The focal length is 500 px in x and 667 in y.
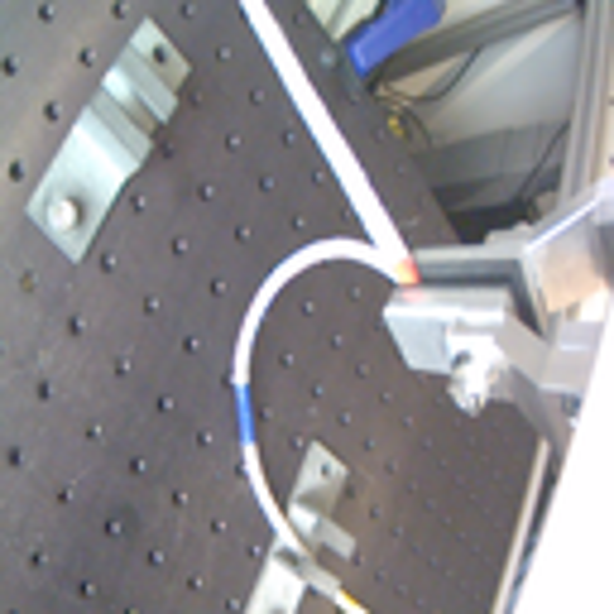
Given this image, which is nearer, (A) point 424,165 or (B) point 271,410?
(B) point 271,410

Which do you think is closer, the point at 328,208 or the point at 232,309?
the point at 232,309

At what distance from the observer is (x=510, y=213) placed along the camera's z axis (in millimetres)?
1093

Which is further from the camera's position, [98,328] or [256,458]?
[256,458]

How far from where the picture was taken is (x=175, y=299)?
23.2 cm

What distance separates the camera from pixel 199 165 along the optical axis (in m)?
0.239

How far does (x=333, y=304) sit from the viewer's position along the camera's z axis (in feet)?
0.953

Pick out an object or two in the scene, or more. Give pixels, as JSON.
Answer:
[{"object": "cable", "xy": [275, 280]}]

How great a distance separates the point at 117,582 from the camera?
0.697 feet

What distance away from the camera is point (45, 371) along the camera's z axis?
195 mm

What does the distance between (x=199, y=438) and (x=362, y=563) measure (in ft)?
0.434

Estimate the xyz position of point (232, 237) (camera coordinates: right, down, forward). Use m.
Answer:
(-0.035, -0.026, 0.251)

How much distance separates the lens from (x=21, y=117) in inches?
7.36

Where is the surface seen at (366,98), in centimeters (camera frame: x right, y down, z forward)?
(4.1, -9.9, 30.8)

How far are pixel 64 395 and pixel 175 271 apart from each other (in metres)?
0.067

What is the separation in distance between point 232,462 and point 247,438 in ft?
0.041

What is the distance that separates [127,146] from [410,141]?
1.121m

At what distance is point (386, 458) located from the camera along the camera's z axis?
0.318 m
